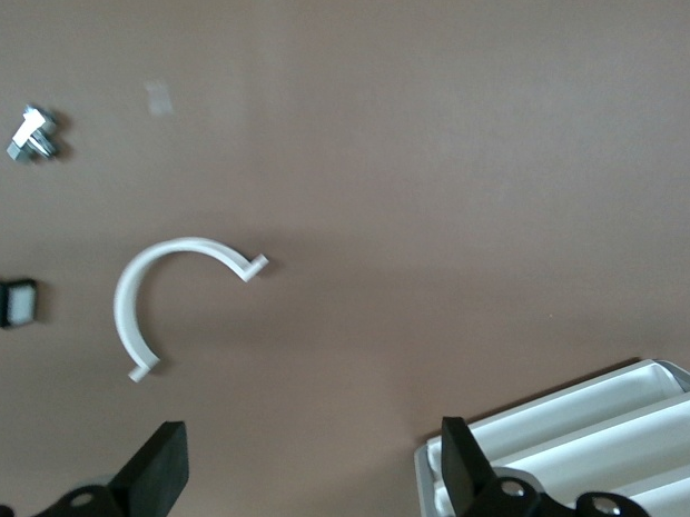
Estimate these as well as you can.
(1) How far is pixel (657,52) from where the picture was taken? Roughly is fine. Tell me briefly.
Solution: Maybe 397 millimetres.
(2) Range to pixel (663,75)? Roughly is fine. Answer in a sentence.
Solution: I'd estimate 400 millimetres.
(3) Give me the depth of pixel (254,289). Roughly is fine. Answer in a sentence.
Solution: Its depth is about 458 millimetres.
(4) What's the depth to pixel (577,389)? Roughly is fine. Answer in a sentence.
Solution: That's 442 millimetres.
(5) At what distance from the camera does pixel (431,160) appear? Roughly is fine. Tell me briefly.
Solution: Roughly 425 millimetres from the viewpoint.
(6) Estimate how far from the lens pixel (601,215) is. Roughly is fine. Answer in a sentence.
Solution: I'd estimate 426 millimetres.
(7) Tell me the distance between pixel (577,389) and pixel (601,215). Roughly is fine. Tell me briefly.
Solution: 180 millimetres
